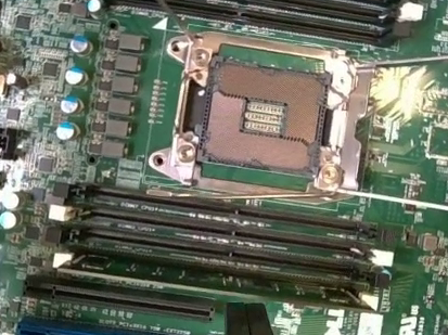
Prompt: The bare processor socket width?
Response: 5.7 cm

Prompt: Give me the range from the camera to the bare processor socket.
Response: 21.1 cm

